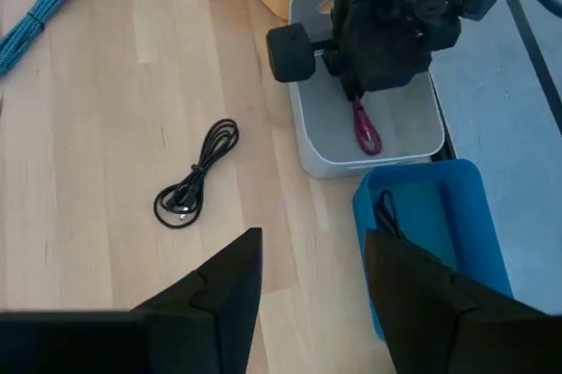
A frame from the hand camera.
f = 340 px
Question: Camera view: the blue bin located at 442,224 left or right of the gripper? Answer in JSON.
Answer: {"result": "right"}

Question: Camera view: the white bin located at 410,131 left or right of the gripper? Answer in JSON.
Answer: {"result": "right"}

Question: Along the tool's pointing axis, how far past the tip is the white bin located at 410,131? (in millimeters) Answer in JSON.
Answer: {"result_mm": 295}

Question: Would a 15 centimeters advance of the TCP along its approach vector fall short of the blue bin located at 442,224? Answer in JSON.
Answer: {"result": true}

